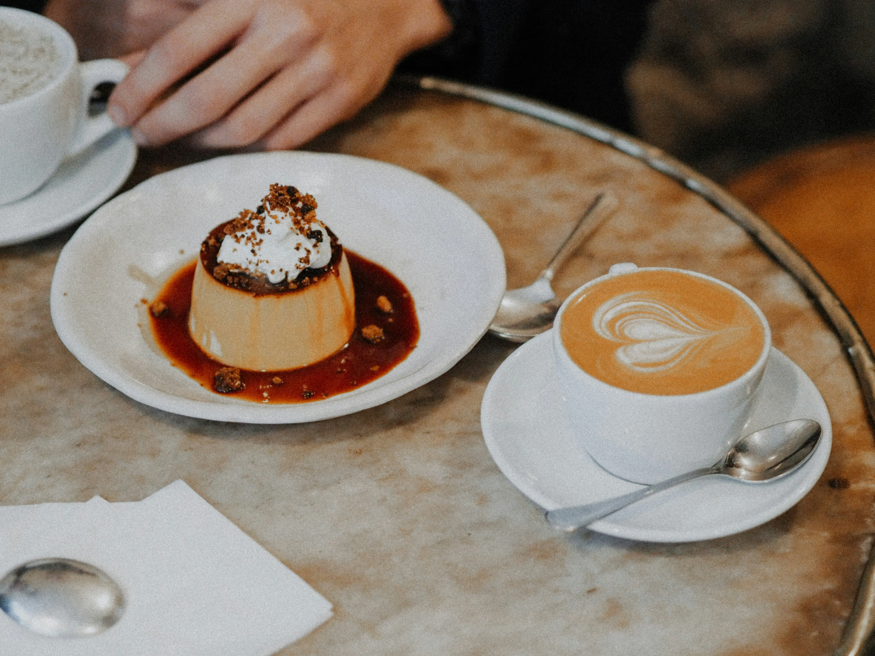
Comparing how far the spot at (137, 229) and the silver spoon at (736, 464) are from the camera, the farther is the spot at (137, 229).
Comparing how far the dessert on plate at (272, 287) and the white coffee cup at (654, 416) are from the camera, the farther is the dessert on plate.
Comparing how far the spot at (127, 156) and the latte cup at (659, 369) are from the camera, the farther is the spot at (127, 156).
Comparing how far the spot at (108, 5) and the spot at (459, 512) are from the camera, the farther is the spot at (108, 5).
Going straight from the white coffee cup at (654, 416) to the dessert on plate at (272, 287) covers 22.0 cm.
The vector from the silver spoon at (736, 464) to the latte cup at (659, 369) has a length of 5.5 cm.
The real-world distance between the spot at (459, 512) and the spot at (137, 229) is approximately 26.6 cm.
